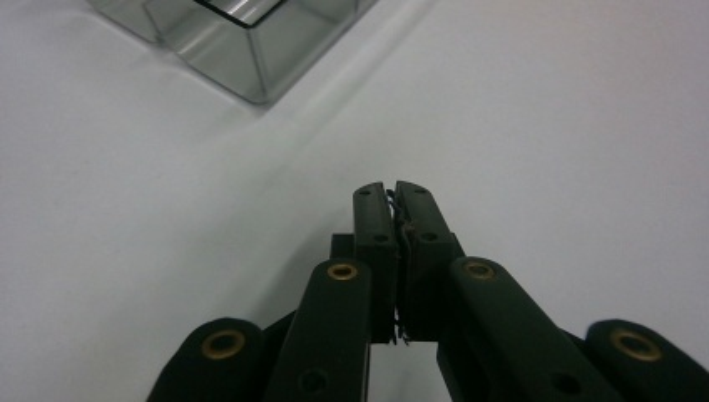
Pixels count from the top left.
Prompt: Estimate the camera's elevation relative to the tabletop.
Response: approximately 12.8cm

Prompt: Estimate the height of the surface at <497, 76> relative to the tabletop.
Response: approximately 0.0cm

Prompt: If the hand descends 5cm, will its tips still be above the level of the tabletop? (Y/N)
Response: N

